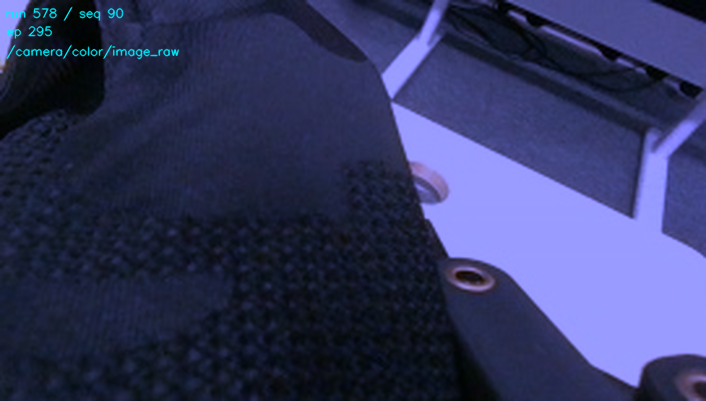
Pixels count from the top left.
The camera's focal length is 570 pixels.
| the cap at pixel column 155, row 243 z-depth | 0.064 m |
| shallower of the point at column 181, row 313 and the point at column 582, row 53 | The point at column 181, row 313 |
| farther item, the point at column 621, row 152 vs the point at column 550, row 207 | The point at column 621, row 152 |
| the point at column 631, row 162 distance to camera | 1.764 m |
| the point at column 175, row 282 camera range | 0.062 m |
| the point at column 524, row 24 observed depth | 2.145 m |
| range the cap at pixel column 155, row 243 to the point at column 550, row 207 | 0.490 m |
